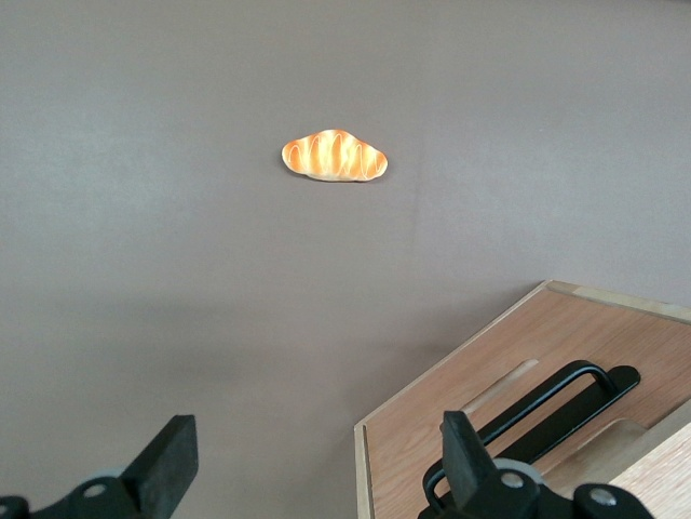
Tell me the distance from the camera to the small orange bread roll at (336,157). Roughly is fine.
52cm or so.
The surface at (202,479) — depth? Roughly is fine.
It's 57cm away.
distance from camera to the surface at (479,81)? Roughly is fine.
About 53cm.
Could you estimate how far the surface at (285,114) is from the camera? Roughly is fine.
53cm or so.
The surface at (371,368) — depth? Roughly is fine.
Depth: 56cm.
Judging from the image, how far is the small orange bread roll at (336,157) from the surface at (342,493)? Roughly is fine.
It's about 45cm.
